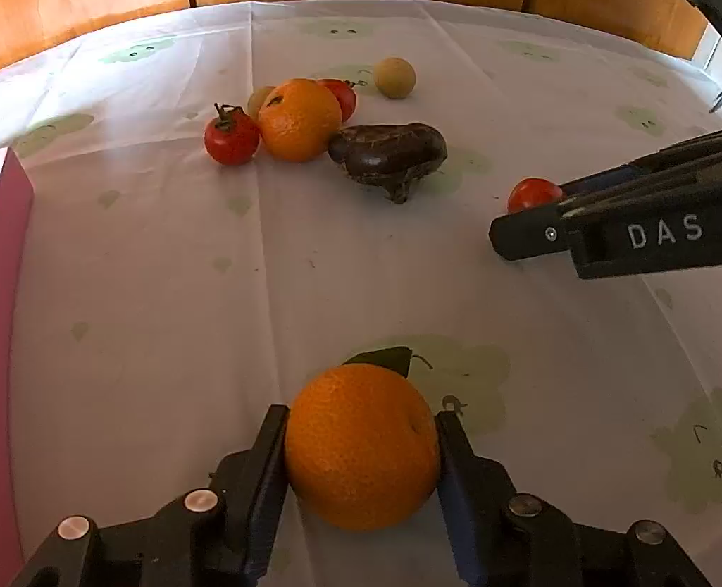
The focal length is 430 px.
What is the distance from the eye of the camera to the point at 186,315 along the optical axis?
0.465 feet

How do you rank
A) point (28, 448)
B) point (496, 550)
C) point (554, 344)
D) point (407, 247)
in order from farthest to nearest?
point (407, 247), point (554, 344), point (28, 448), point (496, 550)

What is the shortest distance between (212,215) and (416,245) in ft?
0.280

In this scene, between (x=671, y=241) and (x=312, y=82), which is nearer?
(x=671, y=241)

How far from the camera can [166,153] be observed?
195mm

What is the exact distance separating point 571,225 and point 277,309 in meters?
0.098

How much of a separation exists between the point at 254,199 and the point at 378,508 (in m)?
0.136

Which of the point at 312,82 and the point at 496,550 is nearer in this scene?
the point at 496,550

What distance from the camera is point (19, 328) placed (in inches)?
5.07

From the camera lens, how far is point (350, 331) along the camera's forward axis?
14.5 cm

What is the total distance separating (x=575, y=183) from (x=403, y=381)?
0.130 m

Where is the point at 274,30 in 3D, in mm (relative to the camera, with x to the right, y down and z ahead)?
(-70, -215, 302)

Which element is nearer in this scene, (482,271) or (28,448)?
(28,448)

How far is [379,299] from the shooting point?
155 mm

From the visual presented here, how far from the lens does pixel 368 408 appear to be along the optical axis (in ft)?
0.318

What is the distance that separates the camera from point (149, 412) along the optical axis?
0.119 meters

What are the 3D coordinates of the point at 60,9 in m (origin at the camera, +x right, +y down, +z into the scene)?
(-0.308, -0.296, 0.291)

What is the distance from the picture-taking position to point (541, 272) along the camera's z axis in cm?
17.2

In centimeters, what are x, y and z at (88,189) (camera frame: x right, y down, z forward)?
(-13.2, -5.1, 17.6)

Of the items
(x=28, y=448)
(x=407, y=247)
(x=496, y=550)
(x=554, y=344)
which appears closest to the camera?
(x=496, y=550)

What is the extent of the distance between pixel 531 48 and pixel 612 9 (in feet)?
0.826

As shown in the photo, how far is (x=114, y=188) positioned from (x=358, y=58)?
19.2 cm

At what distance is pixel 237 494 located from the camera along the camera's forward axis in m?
0.077
